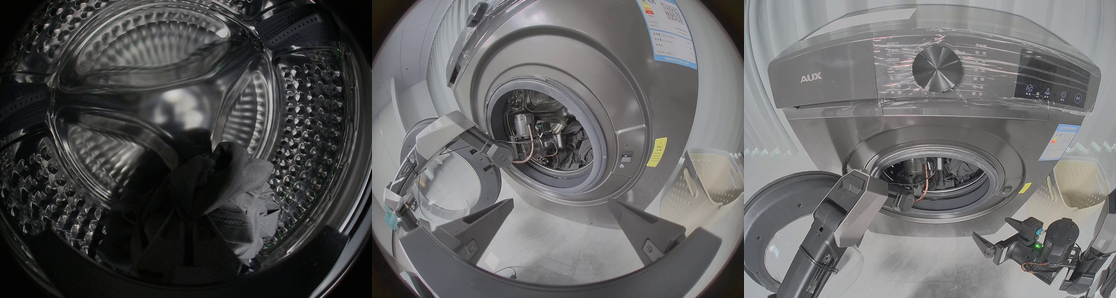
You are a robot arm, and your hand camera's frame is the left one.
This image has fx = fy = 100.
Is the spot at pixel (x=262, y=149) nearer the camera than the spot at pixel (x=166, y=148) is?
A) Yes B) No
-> B)
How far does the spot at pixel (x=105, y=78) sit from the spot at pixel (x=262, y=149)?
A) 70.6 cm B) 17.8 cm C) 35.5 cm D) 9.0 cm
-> C)
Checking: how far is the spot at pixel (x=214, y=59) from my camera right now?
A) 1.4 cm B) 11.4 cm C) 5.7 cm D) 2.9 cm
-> B)
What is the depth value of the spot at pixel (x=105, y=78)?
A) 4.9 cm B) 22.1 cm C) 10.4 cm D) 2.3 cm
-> C)
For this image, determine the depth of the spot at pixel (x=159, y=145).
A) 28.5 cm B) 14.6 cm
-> B)
